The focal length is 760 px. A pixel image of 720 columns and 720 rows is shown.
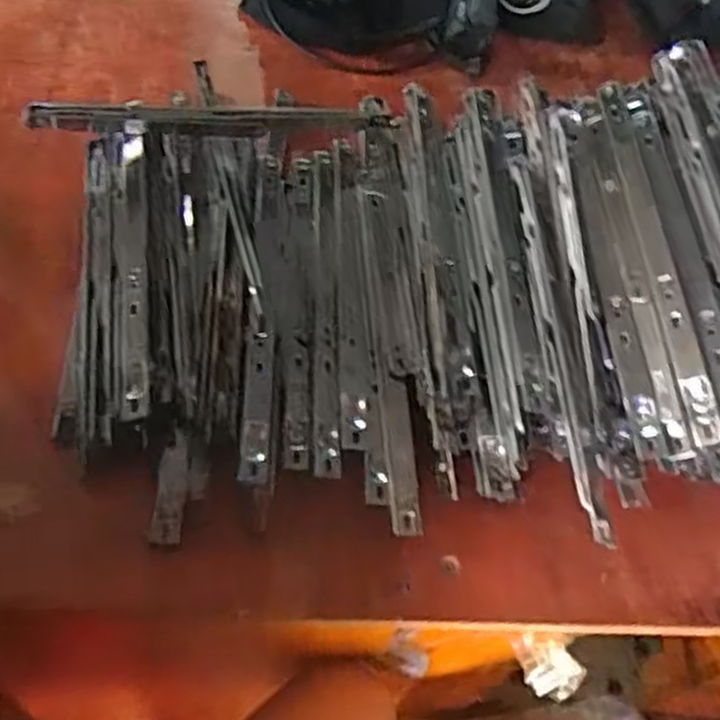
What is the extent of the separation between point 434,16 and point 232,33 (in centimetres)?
22.5

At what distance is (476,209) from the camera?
60.6 centimetres

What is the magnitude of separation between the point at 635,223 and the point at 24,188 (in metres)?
0.500

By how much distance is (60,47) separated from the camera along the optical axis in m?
0.748

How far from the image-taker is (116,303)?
1.737ft

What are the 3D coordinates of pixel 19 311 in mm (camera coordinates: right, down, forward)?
(-263, -37, 567)

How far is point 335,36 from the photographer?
801 mm

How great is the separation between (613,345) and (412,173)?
0.688 feet

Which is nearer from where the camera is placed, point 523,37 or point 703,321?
point 703,321

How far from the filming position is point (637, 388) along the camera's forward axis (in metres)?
0.530

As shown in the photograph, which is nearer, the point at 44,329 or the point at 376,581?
the point at 376,581

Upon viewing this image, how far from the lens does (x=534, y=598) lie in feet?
1.702

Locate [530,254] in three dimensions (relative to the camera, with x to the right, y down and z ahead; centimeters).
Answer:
(12.5, -7.9, 56.4)

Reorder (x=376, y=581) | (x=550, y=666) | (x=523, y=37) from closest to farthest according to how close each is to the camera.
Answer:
(x=376, y=581), (x=550, y=666), (x=523, y=37)

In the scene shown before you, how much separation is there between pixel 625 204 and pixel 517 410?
0.641 ft

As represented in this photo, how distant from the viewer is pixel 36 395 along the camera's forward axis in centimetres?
52.5

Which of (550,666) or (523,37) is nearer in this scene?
(550,666)

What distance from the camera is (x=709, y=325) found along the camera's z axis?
520mm

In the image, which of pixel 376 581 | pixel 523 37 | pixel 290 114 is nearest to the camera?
pixel 376 581

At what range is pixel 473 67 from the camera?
0.803 meters

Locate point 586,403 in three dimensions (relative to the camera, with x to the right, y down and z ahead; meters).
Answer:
(0.150, 0.027, 0.523)

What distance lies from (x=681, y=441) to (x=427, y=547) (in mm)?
176

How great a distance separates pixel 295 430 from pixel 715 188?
34.9 centimetres
